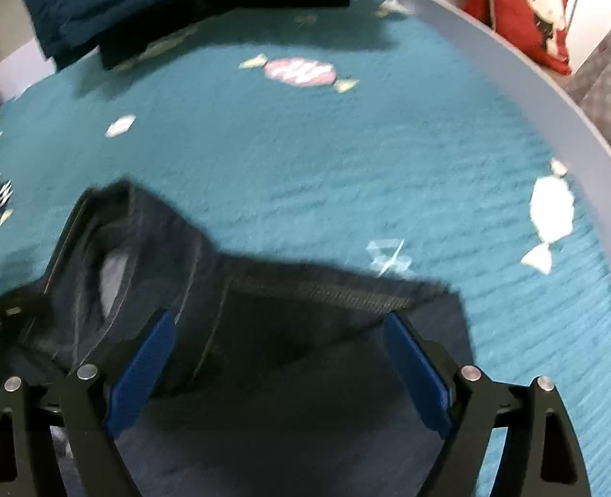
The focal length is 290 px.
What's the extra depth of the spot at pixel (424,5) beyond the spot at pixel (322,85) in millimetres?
72 mm
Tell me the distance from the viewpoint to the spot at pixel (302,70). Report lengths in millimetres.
351 mm
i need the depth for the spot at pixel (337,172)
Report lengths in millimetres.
265 mm
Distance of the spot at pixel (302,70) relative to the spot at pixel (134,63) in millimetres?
336 mm
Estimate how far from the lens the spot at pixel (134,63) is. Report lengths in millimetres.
407 mm
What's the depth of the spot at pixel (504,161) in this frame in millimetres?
269 mm
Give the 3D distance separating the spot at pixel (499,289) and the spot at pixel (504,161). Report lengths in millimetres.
156 mm
